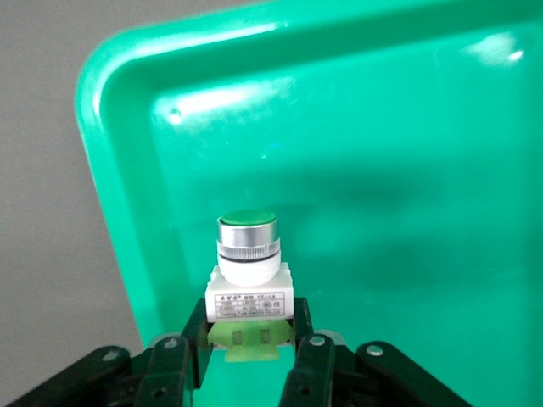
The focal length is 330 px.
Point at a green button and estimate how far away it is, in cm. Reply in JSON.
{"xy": [240, 218], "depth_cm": 14.4}
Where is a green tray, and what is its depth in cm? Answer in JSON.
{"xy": [377, 122], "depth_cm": 18.2}
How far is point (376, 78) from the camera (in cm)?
17.6
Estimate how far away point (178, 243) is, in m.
0.20
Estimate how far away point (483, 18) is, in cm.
16.1
